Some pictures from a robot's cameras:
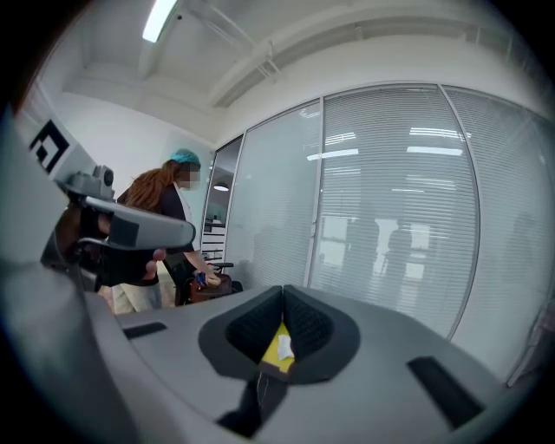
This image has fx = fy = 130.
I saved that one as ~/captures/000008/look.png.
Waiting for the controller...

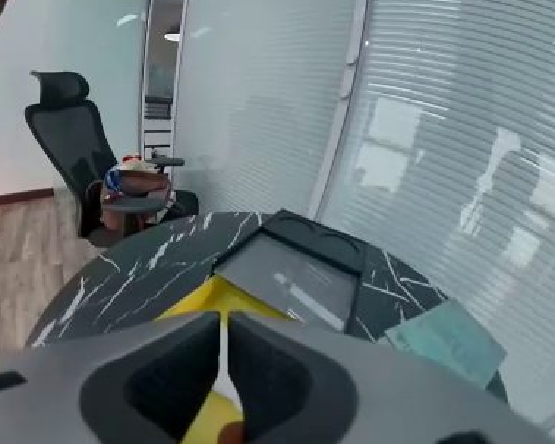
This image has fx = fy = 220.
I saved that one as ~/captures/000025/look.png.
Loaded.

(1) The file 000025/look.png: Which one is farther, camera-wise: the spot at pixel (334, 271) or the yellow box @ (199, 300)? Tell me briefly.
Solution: I think the spot at pixel (334, 271).
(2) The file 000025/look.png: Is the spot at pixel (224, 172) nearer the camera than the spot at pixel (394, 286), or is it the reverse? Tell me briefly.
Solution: The spot at pixel (394, 286) sits closer.
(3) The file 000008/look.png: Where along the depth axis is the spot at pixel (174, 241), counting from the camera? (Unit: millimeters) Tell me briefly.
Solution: Close to 94 mm.
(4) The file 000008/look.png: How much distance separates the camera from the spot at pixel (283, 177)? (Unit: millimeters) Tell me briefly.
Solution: I'd say 1081 mm.
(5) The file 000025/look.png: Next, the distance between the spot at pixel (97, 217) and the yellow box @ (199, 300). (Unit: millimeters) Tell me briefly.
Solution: Roughly 775 mm.
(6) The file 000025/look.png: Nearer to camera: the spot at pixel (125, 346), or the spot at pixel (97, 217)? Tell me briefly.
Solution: Looks like the spot at pixel (125, 346).
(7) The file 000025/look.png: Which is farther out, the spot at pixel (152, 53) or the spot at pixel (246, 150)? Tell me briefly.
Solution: It's the spot at pixel (152, 53).
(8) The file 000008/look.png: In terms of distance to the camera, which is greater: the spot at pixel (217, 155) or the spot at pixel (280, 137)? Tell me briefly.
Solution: I think the spot at pixel (217, 155).
